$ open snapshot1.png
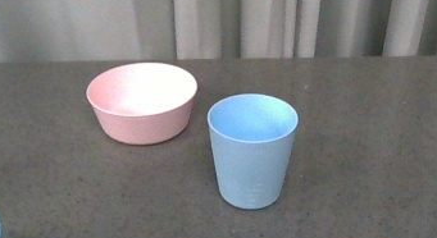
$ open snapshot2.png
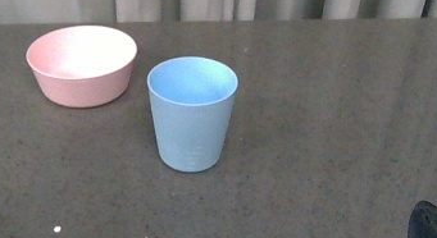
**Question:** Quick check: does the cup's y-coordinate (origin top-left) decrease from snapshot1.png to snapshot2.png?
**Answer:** yes

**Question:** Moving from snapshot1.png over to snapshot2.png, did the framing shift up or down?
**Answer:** down

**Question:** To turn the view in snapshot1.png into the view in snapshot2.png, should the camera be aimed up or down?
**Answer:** down

